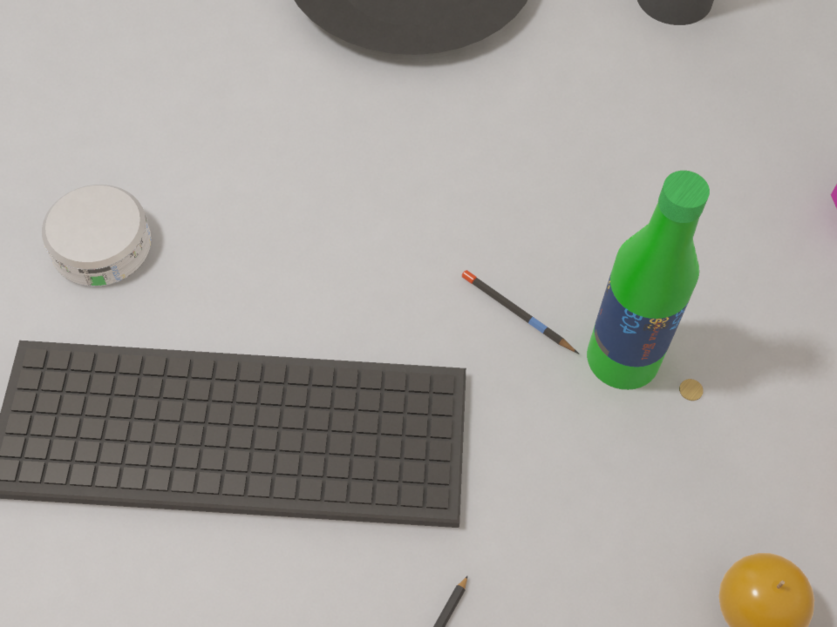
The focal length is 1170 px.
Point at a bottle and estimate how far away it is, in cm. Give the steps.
Position in the image: (649, 287)
Endpoints: (612, 266), (691, 292)
Apparent span = sqrt((691 - 612)^2 + (292 - 266)^2) = 83 px
Physical span: about 5.8 cm
Depth = focal length * physical span / apparent span = 1170 * 5.8 / 83 = 81.8 cm
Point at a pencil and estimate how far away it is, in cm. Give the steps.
Position in the image: (517, 310)
Endpoints: (463, 272), (579, 354)
Apparent span = sqrt((579 - 463)^2 + (354 - 272)^2) = 142 px
Physical span: about 11.9 cm
Depth = focal length * physical span / apparent span = 1170 * 11.9 / 142 = 98.0 cm
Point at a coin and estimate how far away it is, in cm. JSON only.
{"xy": [690, 389], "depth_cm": 93.7}
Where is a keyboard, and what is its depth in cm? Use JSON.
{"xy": [234, 434], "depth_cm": 89.1}
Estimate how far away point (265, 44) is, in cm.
111.4
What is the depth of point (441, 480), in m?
0.88
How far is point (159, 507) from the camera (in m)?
0.87
